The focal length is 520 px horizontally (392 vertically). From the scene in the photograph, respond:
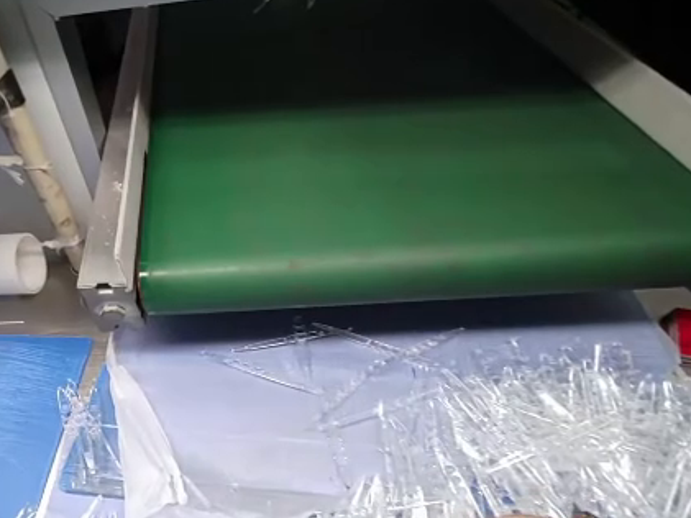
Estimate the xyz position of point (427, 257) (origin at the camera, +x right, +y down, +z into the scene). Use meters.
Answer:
(0.055, 0.001, 0.427)

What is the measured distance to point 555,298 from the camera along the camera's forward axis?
1.947 feet

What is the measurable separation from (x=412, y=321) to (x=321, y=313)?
8.4 centimetres

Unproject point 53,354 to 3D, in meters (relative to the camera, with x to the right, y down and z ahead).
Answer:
(-0.282, 0.120, 0.452)

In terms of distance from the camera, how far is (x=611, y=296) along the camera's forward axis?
608 millimetres

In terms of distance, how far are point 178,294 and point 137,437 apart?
162 mm

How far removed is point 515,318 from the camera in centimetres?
56.9

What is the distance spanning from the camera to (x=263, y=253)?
404 millimetres

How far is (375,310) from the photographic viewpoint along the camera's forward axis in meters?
0.547

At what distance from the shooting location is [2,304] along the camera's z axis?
19.65 inches

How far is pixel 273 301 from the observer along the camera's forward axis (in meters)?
0.401

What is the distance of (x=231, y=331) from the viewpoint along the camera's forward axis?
49.7cm

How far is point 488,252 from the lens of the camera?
17.30 inches

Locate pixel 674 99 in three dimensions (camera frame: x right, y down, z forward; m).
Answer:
(0.235, -0.154, 0.551)
